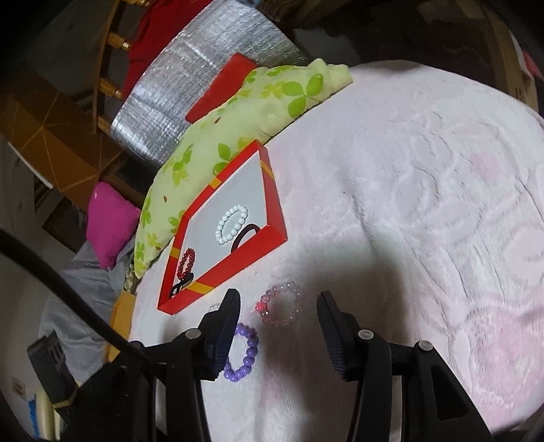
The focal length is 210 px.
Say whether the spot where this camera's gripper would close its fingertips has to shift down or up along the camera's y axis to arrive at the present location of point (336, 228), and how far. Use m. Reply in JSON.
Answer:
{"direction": "up", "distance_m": 0.046}

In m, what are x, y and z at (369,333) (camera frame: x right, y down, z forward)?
(0.040, 0.040, 0.076)

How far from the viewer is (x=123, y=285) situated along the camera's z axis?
0.704 meters

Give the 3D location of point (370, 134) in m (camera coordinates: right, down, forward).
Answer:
(0.119, -0.131, 0.219)

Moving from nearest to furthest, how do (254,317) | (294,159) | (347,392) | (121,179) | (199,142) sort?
(347,392) → (254,317) → (294,159) → (199,142) → (121,179)

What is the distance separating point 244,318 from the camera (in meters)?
0.206

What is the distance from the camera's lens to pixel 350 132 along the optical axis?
24.8 cm

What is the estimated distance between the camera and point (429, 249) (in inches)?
4.64

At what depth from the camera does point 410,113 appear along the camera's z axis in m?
0.187

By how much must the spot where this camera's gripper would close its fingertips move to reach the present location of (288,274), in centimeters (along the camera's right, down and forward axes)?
(1.1, -0.3, 6.8)

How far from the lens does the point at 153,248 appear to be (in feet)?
1.939

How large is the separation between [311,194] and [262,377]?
0.200 meters

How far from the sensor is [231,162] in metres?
0.417

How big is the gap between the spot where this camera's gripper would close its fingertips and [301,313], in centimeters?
4.8

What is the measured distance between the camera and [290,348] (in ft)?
0.504

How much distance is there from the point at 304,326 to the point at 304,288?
3.4cm

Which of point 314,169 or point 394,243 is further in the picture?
point 314,169

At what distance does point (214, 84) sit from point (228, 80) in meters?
0.069

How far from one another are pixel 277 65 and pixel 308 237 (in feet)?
2.956

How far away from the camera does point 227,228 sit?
31.9 cm

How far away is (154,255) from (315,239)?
1.987ft

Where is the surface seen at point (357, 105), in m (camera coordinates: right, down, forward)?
(0.135, -0.221, 0.274)

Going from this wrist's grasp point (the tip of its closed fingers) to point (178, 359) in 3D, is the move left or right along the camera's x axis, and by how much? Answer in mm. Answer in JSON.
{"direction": "left", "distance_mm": 37}

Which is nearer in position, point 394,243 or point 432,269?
point 432,269

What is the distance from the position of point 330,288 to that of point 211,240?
0.795 feet

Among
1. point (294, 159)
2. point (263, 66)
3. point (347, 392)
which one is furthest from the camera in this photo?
point (263, 66)

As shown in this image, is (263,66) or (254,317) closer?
(254,317)
